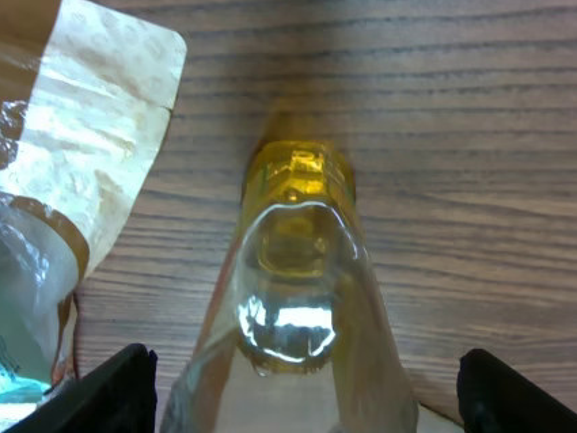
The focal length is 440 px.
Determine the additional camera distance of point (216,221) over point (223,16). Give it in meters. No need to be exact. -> 0.03 m
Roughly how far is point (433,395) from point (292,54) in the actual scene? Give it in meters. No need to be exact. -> 0.19 m
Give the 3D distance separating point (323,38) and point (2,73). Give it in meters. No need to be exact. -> 0.11 m
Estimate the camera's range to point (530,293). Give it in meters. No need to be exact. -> 0.20 m
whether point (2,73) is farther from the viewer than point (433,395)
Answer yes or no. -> no
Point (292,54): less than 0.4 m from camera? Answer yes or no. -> yes
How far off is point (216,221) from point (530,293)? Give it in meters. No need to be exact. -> 0.15 m
